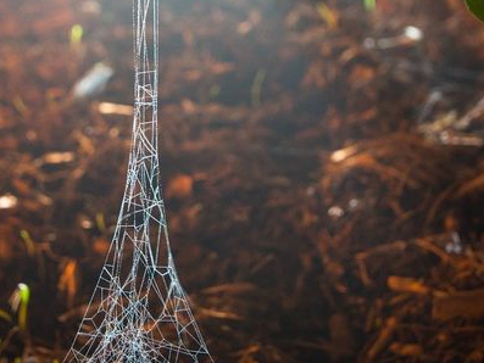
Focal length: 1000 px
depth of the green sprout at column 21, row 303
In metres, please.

0.512 m

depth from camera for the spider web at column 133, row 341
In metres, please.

0.459 m

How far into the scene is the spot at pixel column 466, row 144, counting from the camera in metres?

0.579 m

